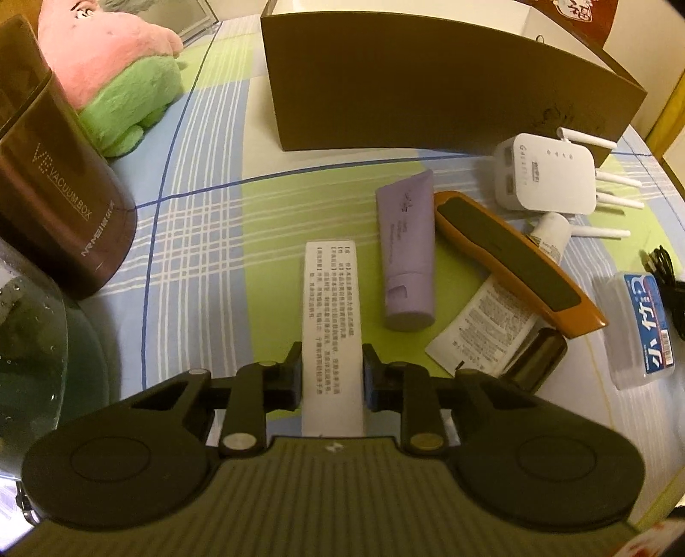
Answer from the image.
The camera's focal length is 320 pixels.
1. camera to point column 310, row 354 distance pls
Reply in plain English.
Point column 310, row 354 lies at roughly 13.0 cm from the camera.
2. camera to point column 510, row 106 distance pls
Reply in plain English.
Point column 510, row 106 lies at roughly 19.9 cm from the camera.
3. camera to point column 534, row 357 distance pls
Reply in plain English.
Point column 534, row 357 lies at roughly 14.7 cm from the camera.
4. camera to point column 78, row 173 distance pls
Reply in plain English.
Point column 78, row 173 lies at roughly 14.2 cm from the camera.
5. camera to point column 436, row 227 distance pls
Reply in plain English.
Point column 436, row 227 lies at roughly 20.3 cm from the camera.
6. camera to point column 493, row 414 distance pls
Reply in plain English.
Point column 493, row 414 lies at roughly 6.5 cm from the camera.
